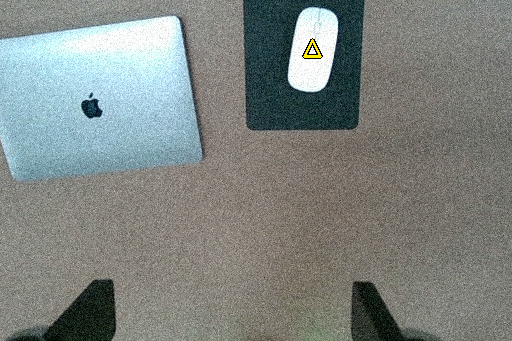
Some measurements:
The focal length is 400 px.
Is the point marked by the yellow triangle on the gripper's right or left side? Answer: The point marked by the yellow triangle? right.
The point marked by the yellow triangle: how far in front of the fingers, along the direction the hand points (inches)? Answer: 15.4 inches more.
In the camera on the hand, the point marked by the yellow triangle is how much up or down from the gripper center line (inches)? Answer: Estimate: 6.5 inches up.
